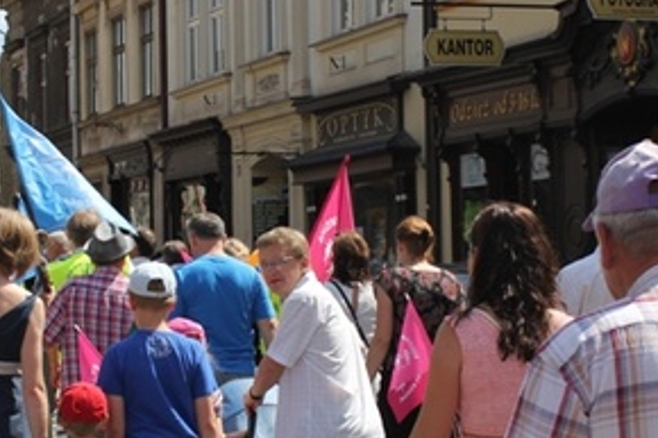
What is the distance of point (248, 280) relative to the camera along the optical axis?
340 inches

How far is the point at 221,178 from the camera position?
2944 cm

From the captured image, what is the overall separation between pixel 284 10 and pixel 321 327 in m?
19.7

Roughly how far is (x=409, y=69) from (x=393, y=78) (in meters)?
0.24

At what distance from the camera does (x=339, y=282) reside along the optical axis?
887 centimetres

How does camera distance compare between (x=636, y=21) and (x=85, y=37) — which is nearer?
(x=636, y=21)

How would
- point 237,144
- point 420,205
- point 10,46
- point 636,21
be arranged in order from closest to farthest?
point 636,21 < point 420,205 < point 237,144 < point 10,46

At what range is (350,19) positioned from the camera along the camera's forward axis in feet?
79.8

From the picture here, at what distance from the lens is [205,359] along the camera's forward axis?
7.04 m

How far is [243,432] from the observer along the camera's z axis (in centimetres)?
792

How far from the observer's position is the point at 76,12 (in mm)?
38049

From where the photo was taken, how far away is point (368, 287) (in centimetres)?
908

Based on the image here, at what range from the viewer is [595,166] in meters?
18.1

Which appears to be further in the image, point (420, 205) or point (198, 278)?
point (420, 205)

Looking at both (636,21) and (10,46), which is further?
(10,46)

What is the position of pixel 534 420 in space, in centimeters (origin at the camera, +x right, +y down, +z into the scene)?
(39, 38, 315)

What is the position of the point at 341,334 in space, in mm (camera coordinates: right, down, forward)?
(54, 506, 7286)

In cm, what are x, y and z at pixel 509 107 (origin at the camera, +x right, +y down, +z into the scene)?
(211, -131, 1970)

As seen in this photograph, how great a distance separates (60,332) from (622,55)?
31.8 feet

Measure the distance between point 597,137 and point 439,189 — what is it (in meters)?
3.75

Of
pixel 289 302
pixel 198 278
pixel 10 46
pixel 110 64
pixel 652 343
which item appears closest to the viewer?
pixel 652 343

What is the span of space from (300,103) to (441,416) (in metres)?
20.4

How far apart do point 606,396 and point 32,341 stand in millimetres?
4134
